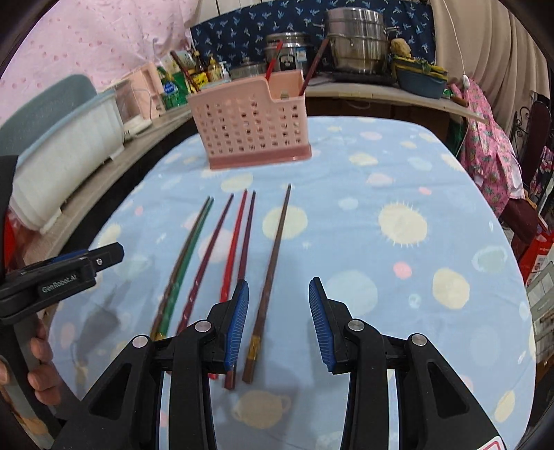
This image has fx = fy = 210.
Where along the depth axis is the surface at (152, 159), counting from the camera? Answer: about 19 inches
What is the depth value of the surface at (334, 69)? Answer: about 29 inches
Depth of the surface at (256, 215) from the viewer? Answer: about 10 inches
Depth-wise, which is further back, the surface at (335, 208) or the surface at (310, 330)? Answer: the surface at (335, 208)
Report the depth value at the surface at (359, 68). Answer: about 25 inches
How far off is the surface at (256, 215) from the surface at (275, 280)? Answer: about 4 inches
